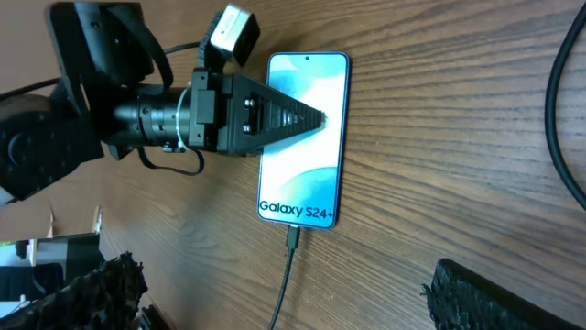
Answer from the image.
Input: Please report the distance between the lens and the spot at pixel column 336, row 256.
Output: About 272 millimetres
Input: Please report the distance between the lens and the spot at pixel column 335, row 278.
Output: About 272 millimetres
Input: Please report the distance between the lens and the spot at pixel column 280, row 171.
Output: About 292 millimetres
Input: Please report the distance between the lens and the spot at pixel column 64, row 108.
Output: About 238 millimetres
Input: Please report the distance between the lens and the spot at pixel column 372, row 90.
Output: About 249 millimetres
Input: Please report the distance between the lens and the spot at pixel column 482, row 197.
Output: About 191 millimetres
